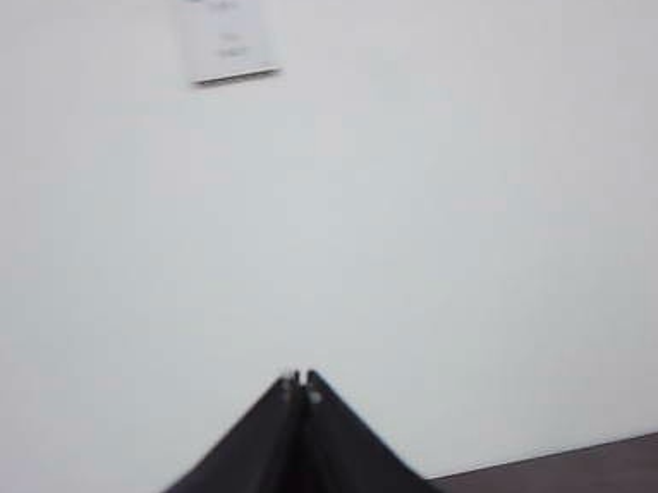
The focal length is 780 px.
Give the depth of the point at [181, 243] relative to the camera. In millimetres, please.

781 mm

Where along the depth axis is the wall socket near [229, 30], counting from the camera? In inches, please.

30.6 in

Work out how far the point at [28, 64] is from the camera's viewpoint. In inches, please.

29.8 in

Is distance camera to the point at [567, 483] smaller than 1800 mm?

yes

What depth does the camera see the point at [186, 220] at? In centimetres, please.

78.1 cm

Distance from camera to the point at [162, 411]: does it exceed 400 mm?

yes

